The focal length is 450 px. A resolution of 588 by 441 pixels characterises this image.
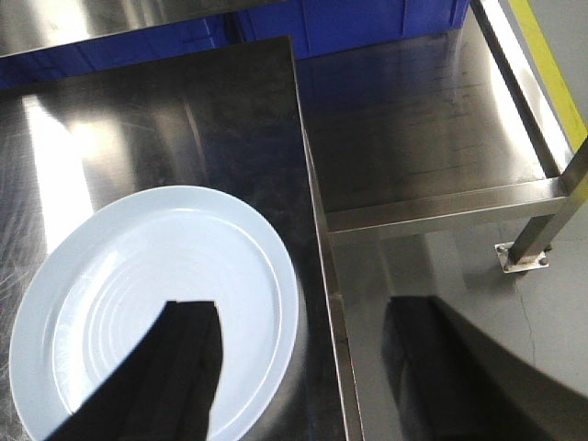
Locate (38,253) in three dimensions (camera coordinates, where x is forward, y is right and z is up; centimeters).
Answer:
(34.3, -19.0, -3.5)

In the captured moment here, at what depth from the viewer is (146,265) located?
1.053 feet

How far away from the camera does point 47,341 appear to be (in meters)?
0.30

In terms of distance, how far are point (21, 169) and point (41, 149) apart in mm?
23

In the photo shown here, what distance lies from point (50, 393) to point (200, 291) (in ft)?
0.35

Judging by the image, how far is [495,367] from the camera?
0.08 metres

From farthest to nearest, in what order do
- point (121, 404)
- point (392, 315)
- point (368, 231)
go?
point (368, 231) > point (392, 315) > point (121, 404)

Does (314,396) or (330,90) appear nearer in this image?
(314,396)

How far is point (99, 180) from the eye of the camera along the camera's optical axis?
0.37 meters

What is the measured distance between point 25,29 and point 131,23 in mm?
84

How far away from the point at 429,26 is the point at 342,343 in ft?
2.79

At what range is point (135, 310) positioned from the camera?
30.7cm

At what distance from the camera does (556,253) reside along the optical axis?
3.570 feet

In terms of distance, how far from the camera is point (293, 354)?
0.908 ft

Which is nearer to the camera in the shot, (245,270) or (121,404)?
(121,404)

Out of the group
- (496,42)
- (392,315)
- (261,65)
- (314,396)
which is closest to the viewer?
(392,315)

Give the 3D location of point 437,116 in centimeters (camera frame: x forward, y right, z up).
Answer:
(86.4, 27.2, 16.9)

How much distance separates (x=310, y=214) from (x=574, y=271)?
0.98 meters

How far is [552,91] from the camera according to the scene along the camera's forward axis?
4.140 feet

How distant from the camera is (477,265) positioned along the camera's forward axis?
111.0 cm

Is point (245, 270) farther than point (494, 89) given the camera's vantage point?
No

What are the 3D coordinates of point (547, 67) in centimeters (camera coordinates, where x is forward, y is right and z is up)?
(131.0, 72.0, 39.3)

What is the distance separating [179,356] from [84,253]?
0.869 feet
